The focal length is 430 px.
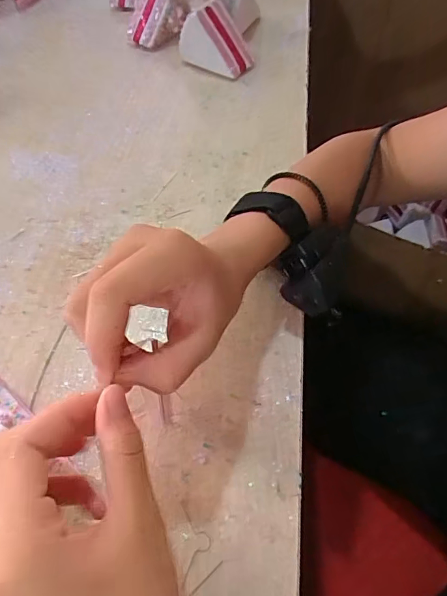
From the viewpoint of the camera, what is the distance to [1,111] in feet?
1.60

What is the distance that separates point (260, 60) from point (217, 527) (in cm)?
50.8

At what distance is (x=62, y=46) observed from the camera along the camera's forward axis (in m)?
0.56

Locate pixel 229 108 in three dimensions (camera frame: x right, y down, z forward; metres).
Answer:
(0.006, -0.215, 0.477)

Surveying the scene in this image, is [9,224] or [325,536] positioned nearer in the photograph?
[9,224]

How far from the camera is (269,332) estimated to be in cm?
32.1

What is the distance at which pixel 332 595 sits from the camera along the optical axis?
436 mm

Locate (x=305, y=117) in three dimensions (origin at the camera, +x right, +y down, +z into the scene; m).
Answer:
(0.087, -0.194, 0.459)

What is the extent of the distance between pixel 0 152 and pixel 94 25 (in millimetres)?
301

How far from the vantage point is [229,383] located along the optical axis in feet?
0.97

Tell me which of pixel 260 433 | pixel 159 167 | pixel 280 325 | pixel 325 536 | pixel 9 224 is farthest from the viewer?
pixel 325 536

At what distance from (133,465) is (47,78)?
51.7 cm

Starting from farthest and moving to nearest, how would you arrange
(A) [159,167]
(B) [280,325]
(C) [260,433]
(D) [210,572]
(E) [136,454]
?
(A) [159,167], (B) [280,325], (C) [260,433], (D) [210,572], (E) [136,454]

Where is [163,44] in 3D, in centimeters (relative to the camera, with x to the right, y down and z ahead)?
(-8.2, -34.8, 56.6)

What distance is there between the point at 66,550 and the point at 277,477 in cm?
14.1

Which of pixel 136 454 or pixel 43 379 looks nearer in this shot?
pixel 136 454

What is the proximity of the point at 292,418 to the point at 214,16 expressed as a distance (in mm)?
464

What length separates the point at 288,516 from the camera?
0.25 meters

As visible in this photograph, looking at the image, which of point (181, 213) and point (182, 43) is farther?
point (182, 43)

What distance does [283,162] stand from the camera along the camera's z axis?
424 mm

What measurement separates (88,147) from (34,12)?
368mm

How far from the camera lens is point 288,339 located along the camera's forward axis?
31.6cm

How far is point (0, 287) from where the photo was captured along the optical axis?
342 mm
